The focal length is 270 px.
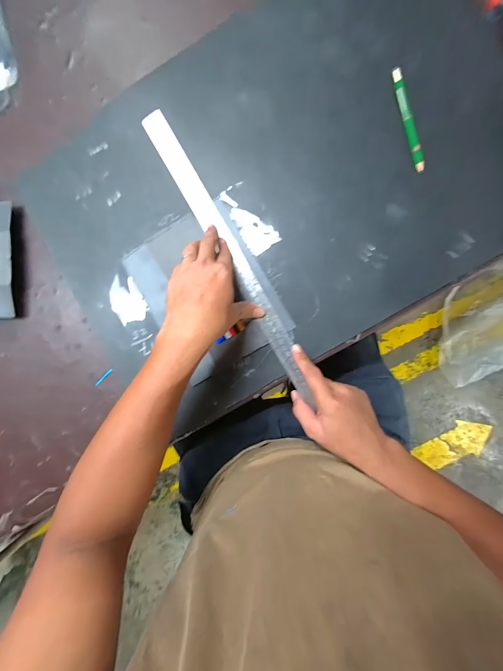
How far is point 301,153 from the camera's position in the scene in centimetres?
39.3

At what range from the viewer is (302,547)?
0.827 feet

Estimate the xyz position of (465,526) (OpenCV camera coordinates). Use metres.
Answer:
(0.243, 0.216, 0.311)

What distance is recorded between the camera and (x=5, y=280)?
41.5 cm

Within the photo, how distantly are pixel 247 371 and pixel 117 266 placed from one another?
0.25m

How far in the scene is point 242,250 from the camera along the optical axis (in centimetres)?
39.3

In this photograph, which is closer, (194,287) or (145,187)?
(194,287)

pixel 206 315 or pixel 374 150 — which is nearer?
pixel 206 315

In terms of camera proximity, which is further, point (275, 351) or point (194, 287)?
point (275, 351)

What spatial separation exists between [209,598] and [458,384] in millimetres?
1136

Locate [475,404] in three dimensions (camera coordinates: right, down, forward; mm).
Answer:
(906, 278, 1108)

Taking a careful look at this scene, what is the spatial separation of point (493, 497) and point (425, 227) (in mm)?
1277

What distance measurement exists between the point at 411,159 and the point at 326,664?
0.51m

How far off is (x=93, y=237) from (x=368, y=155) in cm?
41.4

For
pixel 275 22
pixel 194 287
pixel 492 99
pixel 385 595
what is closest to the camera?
pixel 385 595

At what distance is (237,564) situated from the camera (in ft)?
0.83

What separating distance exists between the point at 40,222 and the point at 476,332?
52.60 inches

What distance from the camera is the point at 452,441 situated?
111.9 centimetres

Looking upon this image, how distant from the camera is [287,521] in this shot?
27.6 cm

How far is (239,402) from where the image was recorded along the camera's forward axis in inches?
16.15

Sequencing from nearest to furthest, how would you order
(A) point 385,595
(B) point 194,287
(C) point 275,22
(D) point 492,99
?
(A) point 385,595
(B) point 194,287
(D) point 492,99
(C) point 275,22

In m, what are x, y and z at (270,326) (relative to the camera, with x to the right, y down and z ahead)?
(0.028, -0.013, 0.394)

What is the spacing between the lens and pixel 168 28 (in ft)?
1.28
